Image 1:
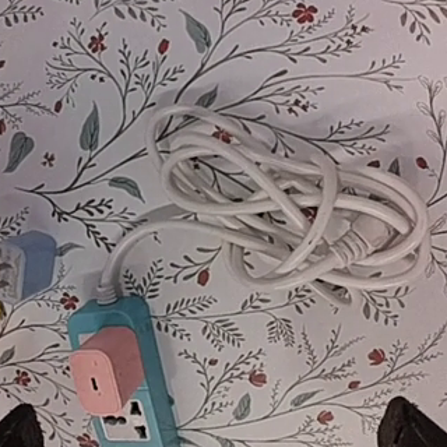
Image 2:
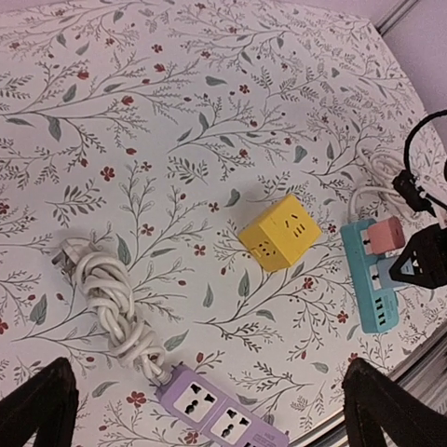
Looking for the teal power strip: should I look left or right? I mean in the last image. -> Right.
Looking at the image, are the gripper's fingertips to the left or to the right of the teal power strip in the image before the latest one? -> Right.
